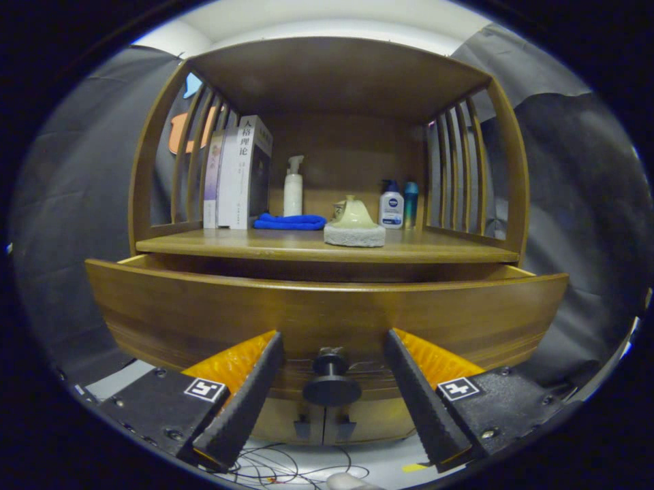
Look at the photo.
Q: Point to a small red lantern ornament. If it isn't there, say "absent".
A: absent
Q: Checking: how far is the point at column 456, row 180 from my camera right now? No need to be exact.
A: Approx. 0.39 meters.
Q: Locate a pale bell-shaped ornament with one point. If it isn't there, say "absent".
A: column 354, row 225
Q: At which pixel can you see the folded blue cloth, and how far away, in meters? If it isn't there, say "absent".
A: column 291, row 221, 0.42 meters
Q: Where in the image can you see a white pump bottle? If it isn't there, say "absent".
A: column 293, row 187
